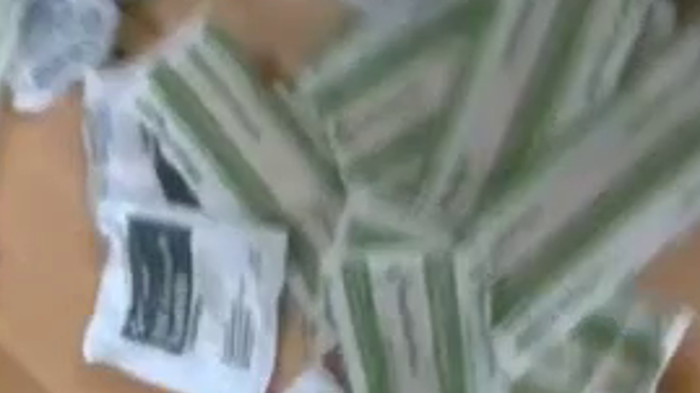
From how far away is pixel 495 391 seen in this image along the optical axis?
0.634 feet

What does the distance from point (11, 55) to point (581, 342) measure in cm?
17.9

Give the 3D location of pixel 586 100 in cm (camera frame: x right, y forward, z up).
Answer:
(5.3, 18.8, 2.1)

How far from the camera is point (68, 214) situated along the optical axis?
24.6cm

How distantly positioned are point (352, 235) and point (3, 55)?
12.1 centimetres

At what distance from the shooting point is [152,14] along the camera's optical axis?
0.780ft

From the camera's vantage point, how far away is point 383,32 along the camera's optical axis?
20.8 cm

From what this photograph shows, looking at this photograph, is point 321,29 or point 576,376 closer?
point 576,376

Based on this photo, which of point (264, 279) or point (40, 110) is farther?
point (40, 110)

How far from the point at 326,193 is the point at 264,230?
19 mm

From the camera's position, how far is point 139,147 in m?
0.23

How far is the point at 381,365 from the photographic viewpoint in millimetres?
204

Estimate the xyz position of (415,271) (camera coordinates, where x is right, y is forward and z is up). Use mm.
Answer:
(16, 200, -18)

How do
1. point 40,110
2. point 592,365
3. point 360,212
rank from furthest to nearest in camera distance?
point 40,110
point 360,212
point 592,365

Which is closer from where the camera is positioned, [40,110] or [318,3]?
[318,3]

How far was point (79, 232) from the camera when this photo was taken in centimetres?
24.5

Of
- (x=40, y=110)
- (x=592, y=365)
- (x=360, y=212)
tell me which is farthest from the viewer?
(x=40, y=110)

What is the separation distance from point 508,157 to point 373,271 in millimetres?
43

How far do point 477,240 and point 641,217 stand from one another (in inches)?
1.46

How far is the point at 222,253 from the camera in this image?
22.2cm

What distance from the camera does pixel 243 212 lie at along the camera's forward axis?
220mm

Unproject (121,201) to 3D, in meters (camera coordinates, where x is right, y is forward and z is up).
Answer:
(-0.062, 0.233, -0.002)

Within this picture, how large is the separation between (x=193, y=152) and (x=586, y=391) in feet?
0.38
